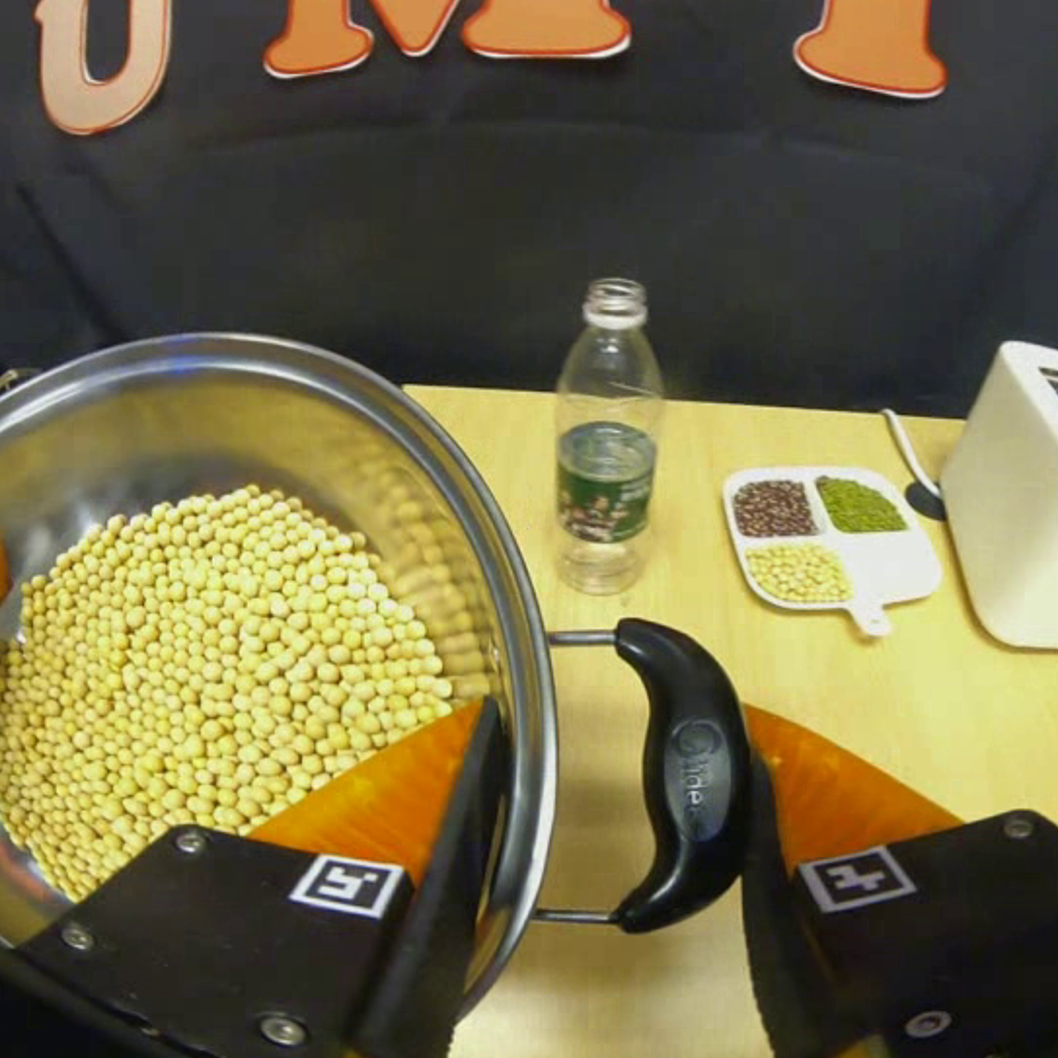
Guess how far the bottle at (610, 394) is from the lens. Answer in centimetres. 33.0 cm
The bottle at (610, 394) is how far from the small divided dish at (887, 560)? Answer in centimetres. 27.0 cm
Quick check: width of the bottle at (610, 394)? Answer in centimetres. 5.3 cm
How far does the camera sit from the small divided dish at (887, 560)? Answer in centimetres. 44.2 cm
